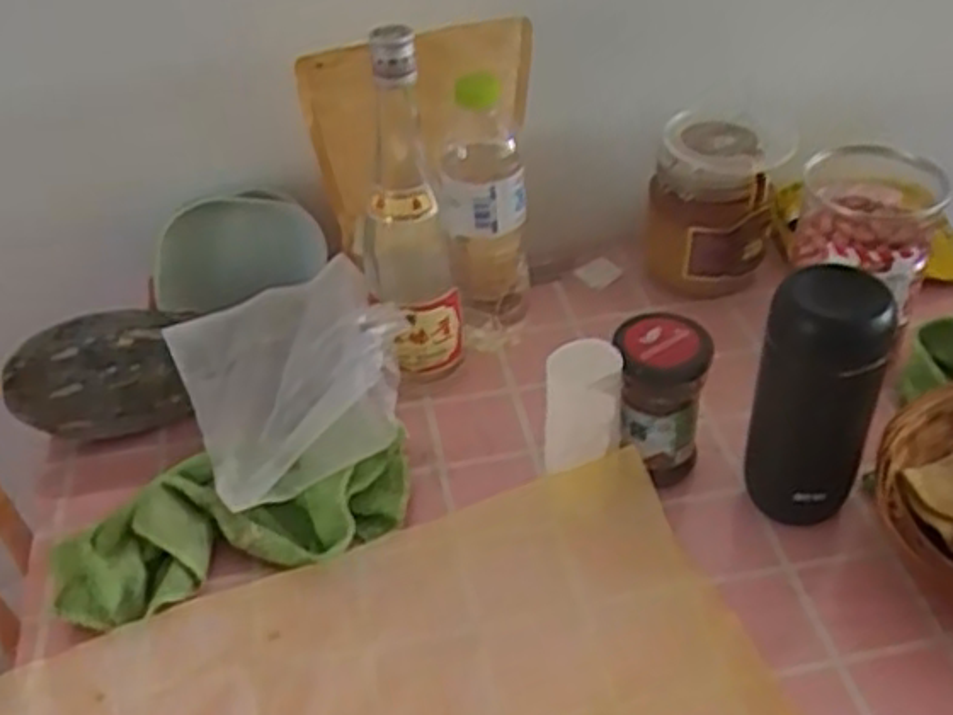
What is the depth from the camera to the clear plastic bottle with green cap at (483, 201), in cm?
78.0
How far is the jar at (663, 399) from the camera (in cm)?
68.5
